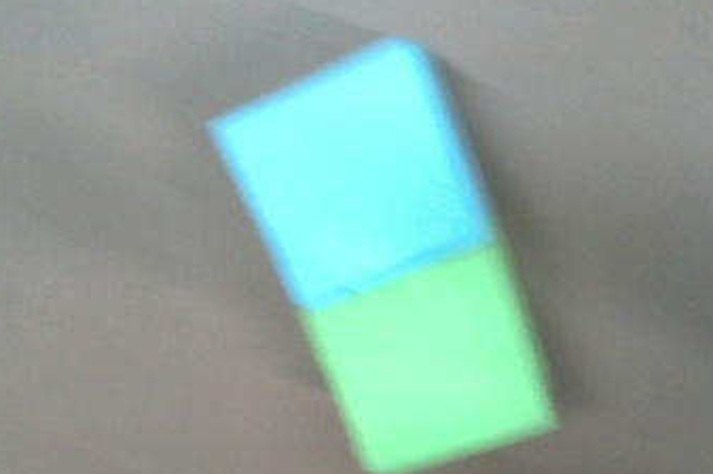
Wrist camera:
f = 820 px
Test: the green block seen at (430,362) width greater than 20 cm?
No

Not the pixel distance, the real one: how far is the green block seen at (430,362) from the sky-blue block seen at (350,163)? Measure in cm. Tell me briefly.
I'd say 6.4 cm.

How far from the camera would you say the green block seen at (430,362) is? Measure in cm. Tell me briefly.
24.9 cm or so.

